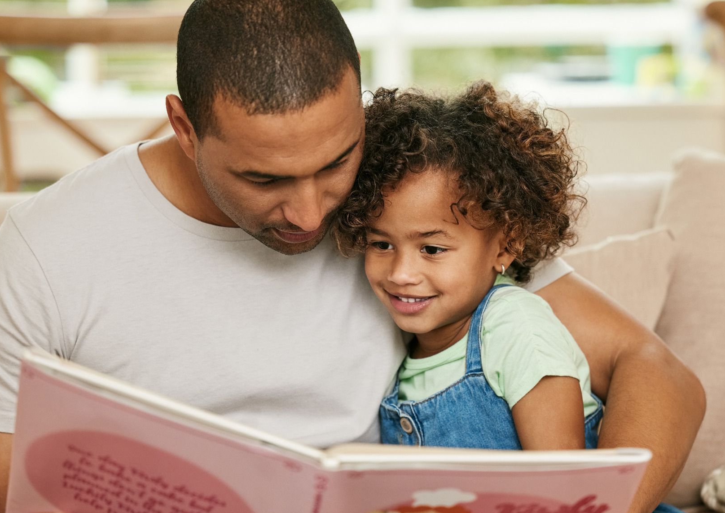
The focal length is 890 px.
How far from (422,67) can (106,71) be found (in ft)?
4.52

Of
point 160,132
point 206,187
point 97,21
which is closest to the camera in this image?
point 206,187

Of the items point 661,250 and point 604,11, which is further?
point 604,11

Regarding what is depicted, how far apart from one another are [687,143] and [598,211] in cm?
180

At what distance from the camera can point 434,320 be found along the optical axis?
4.13ft

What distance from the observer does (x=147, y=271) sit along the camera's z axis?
3.93 ft

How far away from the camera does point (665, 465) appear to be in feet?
3.94

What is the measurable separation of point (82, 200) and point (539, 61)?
3.02 metres

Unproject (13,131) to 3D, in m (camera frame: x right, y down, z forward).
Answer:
(-1.24, -0.44, 3.11)

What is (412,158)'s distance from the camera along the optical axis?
1.24m

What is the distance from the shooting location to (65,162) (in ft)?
10.5

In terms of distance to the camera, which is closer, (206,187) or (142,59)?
(206,187)

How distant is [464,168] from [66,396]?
65 cm

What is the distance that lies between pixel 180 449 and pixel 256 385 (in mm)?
379

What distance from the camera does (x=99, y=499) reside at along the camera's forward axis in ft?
2.99

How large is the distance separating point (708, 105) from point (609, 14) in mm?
734

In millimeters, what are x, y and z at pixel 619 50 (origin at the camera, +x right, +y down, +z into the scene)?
(1101, -883, 3817)

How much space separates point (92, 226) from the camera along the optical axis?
1.19 metres

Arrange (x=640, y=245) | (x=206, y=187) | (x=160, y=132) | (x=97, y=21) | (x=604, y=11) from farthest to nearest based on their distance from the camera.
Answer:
(x=604, y=11) > (x=160, y=132) > (x=97, y=21) > (x=640, y=245) > (x=206, y=187)

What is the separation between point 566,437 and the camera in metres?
1.14

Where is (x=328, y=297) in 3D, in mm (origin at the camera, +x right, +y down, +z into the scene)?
(-49, 59, 1294)

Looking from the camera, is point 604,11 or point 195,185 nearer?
point 195,185

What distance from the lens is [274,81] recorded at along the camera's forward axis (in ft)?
3.33
